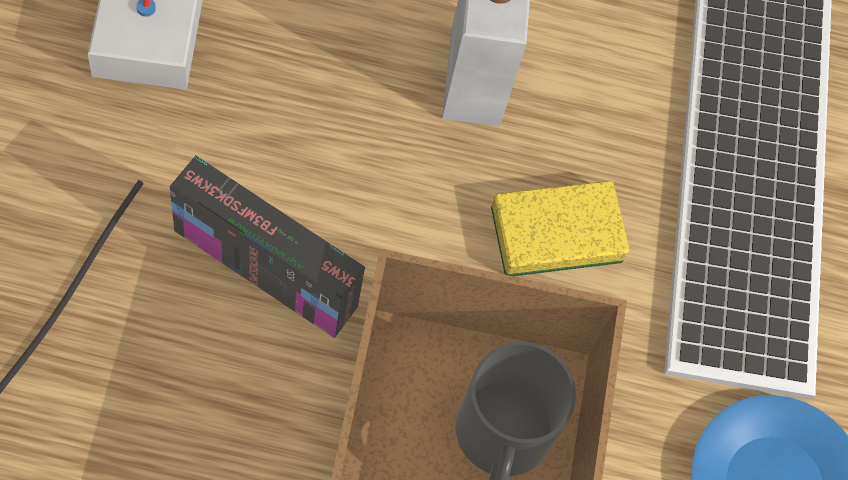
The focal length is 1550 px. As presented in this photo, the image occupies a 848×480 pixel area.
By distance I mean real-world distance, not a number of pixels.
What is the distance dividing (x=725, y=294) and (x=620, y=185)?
0.453 feet

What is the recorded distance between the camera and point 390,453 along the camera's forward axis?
50.57 inches

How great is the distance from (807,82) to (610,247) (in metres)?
0.268

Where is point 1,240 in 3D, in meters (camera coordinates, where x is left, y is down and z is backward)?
(0.360, 0.000, -1.326)

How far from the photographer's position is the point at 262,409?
4.236 ft

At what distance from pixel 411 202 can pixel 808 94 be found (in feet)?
1.281

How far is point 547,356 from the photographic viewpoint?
123.3 cm

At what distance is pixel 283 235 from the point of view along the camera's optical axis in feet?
4.114

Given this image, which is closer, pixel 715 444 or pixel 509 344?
pixel 509 344

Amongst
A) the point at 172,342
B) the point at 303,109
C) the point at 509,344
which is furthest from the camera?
the point at 303,109

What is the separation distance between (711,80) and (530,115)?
173 mm

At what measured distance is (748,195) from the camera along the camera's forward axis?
1399 millimetres

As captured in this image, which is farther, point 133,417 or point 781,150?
point 781,150

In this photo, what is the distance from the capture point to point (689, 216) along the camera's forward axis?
4.554ft

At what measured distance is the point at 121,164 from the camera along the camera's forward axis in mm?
1366

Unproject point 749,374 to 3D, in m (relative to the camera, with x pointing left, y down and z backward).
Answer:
(-0.279, 0.115, -1.334)

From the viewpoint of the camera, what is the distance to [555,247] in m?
1.348
